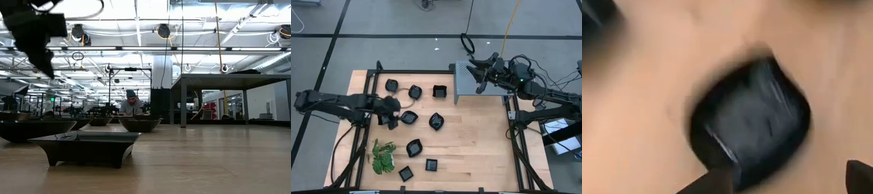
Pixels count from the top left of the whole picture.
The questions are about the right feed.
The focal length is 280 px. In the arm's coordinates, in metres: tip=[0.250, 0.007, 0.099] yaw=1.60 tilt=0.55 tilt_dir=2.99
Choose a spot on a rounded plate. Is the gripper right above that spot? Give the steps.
Rounded plate: pixel (752, 119)
Spot straight below the gripper: (764, 173)
Gap right in the image: about -0.008 m
Gap up in the image: about 0.036 m
Image right, in the arm's axes = (cos(yaw), sin(yaw)) = (cos(1.60), sin(1.60)) = (-0.029, 1.000)
Image up, in the arm's axes = (-sin(yaw), cos(yaw)) = (-1.000, -0.029)
Move = gap right * image right + gap up * image up = -0.008 * (-0.029, 1.000) + 0.036 * (-1.000, -0.029) = (-0.036, -0.009) m
New position = tip + move = (0.250, 0.007) + (-0.036, -0.009) = (0.214, -0.002) m
Length of the move = sqrt((-0.036)^2 + (-0.009)^2) = 0.037 m
Lined up (within 0.02 m)? 0.037 >= 0.02, so no
